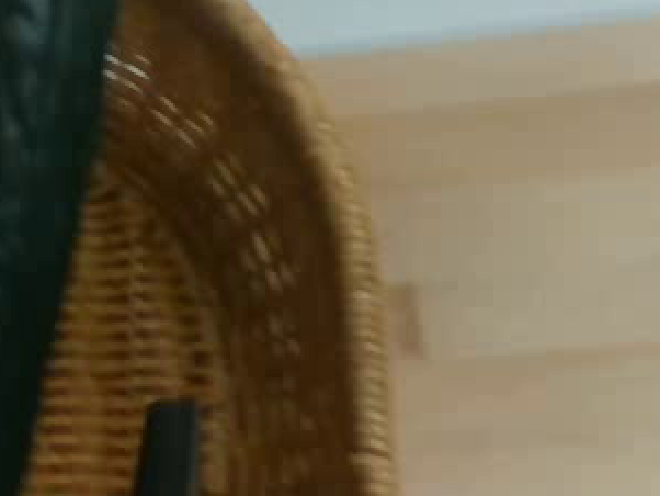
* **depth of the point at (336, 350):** 0.297 metres
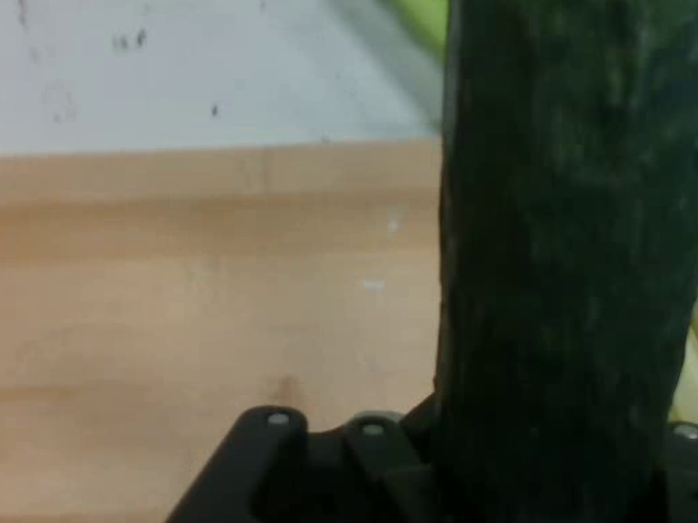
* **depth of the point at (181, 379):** 0.320 metres
